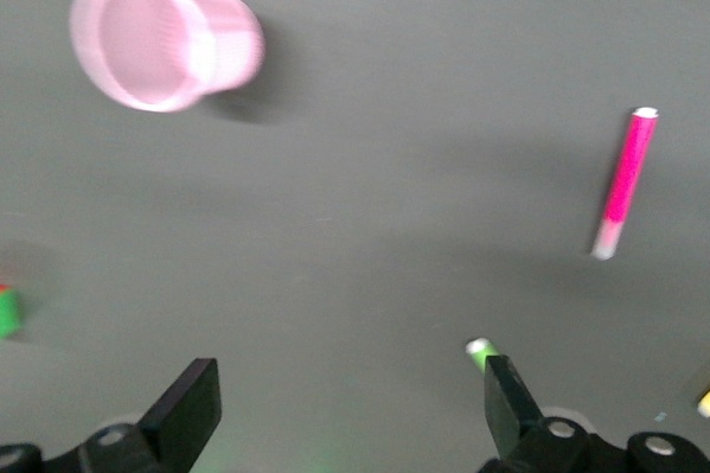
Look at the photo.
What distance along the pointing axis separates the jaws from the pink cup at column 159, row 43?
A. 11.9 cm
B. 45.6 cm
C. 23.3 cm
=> C
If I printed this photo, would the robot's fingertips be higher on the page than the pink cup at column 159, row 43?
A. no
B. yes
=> A
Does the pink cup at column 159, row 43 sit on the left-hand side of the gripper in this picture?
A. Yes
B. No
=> A
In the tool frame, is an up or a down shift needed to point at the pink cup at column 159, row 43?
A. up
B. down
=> A
